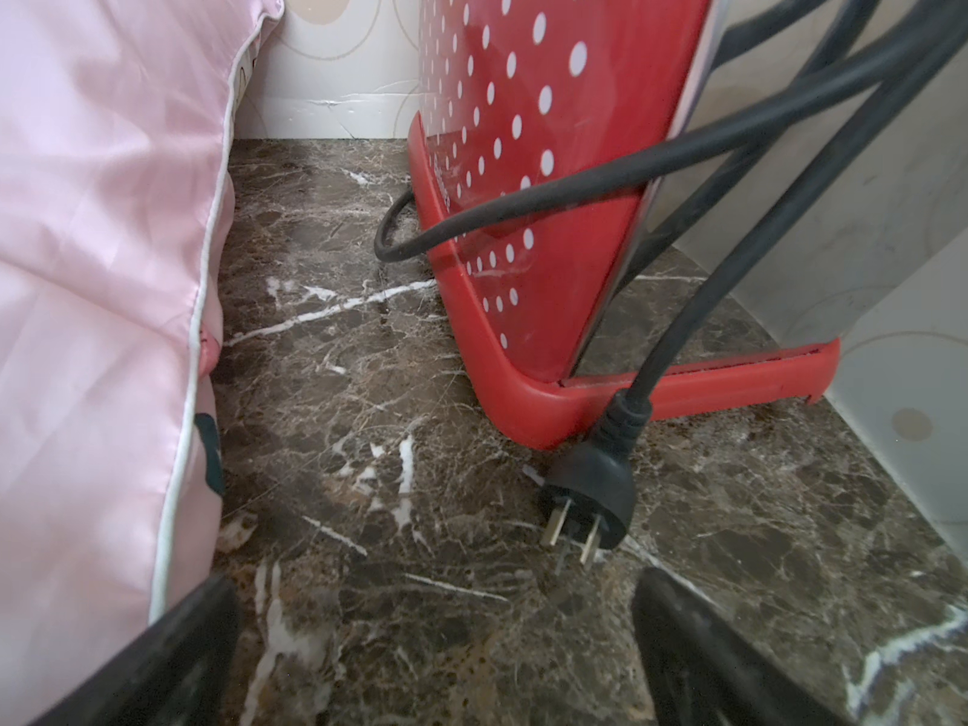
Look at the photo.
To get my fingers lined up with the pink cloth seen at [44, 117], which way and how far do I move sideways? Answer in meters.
left: 0.133 m
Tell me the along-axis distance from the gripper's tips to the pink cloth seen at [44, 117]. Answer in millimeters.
approx. 93 mm
